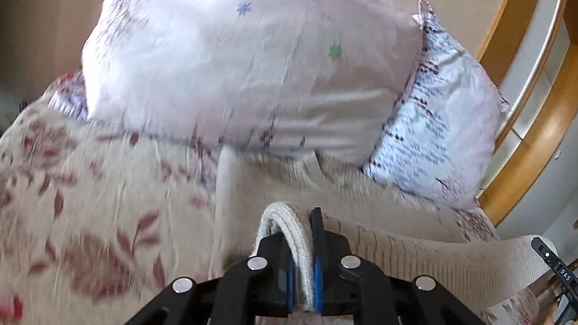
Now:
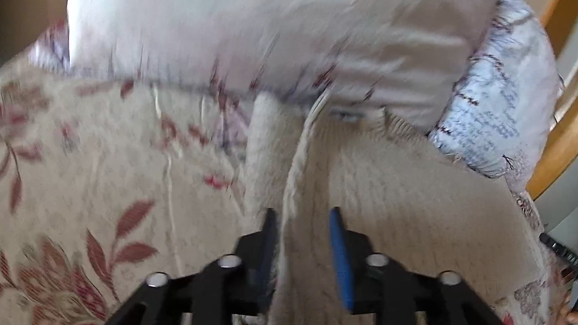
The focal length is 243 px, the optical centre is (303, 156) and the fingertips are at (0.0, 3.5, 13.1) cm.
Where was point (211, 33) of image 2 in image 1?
[192, 107]
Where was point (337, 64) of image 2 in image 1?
[274, 125]
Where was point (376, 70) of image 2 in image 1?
[305, 125]
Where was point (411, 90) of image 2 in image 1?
[336, 136]
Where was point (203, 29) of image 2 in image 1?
[187, 104]
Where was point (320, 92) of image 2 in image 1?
[266, 143]
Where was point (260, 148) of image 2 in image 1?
[224, 182]
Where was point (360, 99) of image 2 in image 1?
[296, 147]
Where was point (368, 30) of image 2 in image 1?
[294, 100]
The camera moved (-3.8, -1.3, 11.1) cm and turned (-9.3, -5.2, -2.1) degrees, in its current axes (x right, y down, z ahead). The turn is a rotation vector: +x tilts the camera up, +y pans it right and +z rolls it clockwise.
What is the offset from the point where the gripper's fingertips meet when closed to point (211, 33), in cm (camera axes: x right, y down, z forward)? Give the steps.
In image 1: (192, 107)
Lens distortion: too large to triangulate
Depth: about 17.0 cm
Right of the camera: about -7.5 cm
Down from the camera: about -10.0 cm
From the fingertips = (right, down, depth) - fingertips = (-7.5, -10.0, 17.0) - (0.0, 3.5, 13.1) = (-7.5, -13.5, 3.9) cm
Between the fingers? no
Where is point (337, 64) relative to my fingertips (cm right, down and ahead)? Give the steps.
In image 1: (274, 125)
Lens distortion: small
Without the rotation = (274, 125) rotated by (9.3, 5.2, 2.1) degrees = (298, 83)
Shift in x = 298 - 337 = -39 px
Pixels from centre = 298 - 303 = -5 px
Depth = (focal length * move right - pixels from centre * move ahead) / shift = (243 * (-3.8) - (-5) * 11.1) / (-39) = (-923.4 - (-55.5)) / (-39) = -867.9 / (-39) = 22.3 cm
Right of the camera: about 3.3 cm
Down from the camera: about -9.0 cm
From the fingertips = (right, down, depth) - fingertips = (3.3, -9.0, 22.3) - (0.0, 3.5, 13.1) = (3.3, -12.5, 9.2) cm
Between the fingers? no
